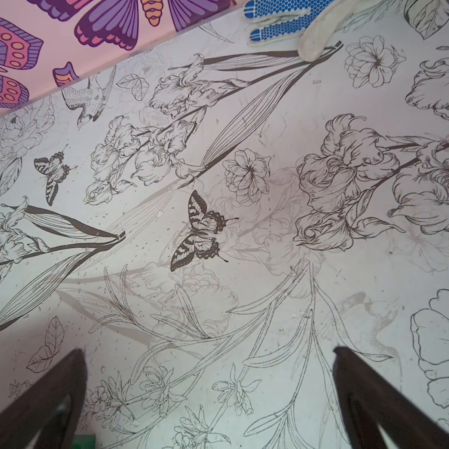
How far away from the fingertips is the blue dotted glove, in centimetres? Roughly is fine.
38 centimeters from the fingertips.

